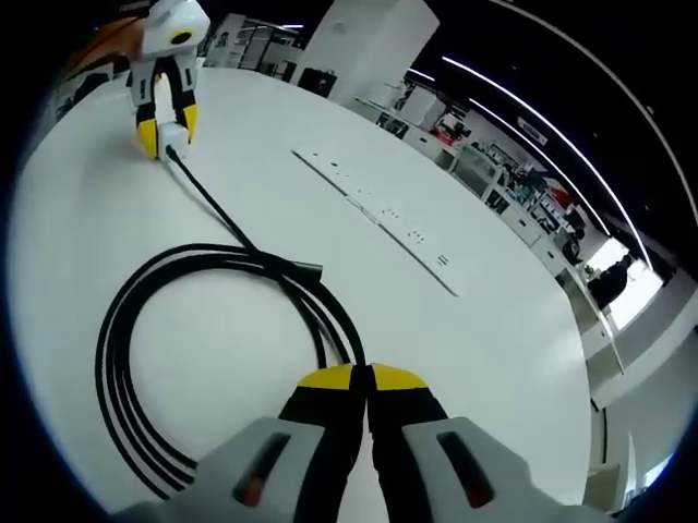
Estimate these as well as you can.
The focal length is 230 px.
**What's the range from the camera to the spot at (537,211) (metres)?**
4.289

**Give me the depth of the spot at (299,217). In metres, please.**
0.210

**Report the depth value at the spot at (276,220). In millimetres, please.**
192

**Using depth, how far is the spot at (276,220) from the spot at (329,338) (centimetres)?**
11.5

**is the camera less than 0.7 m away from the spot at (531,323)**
yes

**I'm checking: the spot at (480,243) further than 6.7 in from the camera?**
yes

